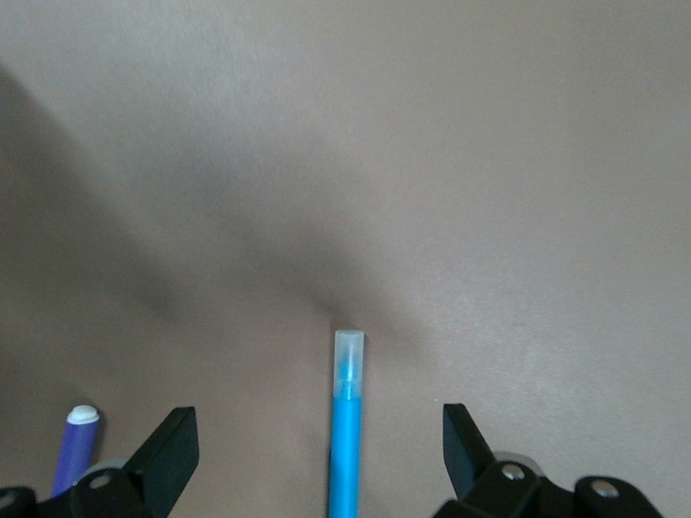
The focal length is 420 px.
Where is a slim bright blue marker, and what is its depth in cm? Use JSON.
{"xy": [346, 431], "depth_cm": 22.0}
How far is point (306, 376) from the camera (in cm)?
23.2
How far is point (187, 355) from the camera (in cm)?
23.5
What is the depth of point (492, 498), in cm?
9.4
